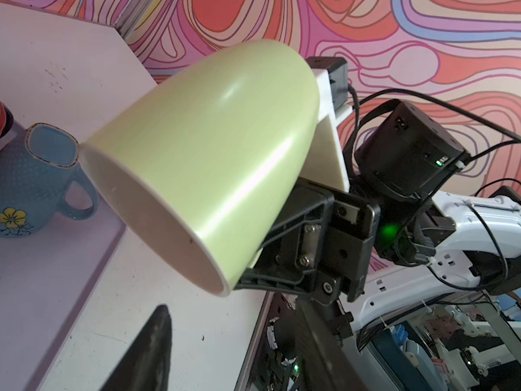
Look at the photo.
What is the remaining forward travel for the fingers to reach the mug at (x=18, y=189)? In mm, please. 180 mm
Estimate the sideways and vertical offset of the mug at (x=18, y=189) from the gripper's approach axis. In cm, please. Left by 20.3 cm / down by 6.7 cm
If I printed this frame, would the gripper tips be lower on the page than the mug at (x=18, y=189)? Yes
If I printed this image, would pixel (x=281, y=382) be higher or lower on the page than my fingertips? Lower
